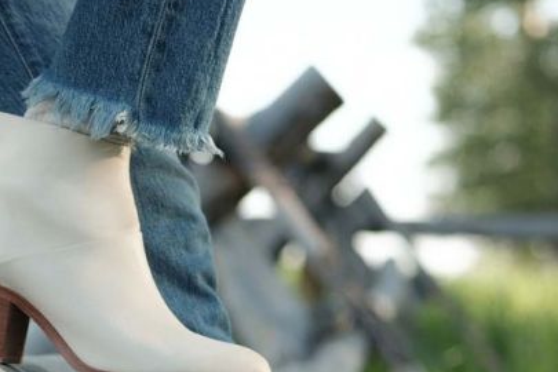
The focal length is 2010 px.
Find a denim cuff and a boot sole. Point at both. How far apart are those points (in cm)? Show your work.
Denim cuff: at (109, 119), depth ~ 136.7 cm
Boot sole: at (8, 325), depth ~ 145.9 cm
Difference across the image ~ 15.7 cm
Depth difference = 145.9 - 136.7 = 9.2 cm
Distance = sqrt(difference across the image**2 + depth difference**2) = sqrt(15.7**2 + 9.2**2) = 18.2 cm
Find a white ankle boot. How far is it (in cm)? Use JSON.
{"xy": [65, 266], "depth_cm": 142.4}
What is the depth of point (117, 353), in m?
1.379
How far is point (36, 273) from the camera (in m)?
1.429
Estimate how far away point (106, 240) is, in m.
1.416
